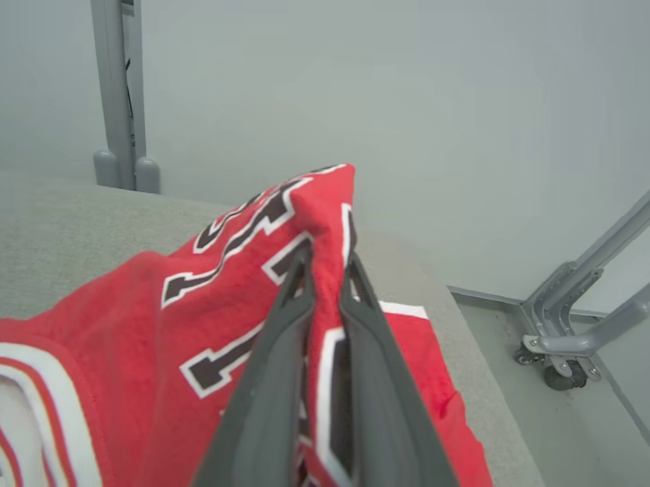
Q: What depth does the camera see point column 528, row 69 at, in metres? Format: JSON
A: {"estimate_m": 0.516}
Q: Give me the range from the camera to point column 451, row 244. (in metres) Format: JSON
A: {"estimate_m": 0.792}
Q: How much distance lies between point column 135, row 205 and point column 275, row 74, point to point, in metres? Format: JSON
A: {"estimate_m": 0.327}
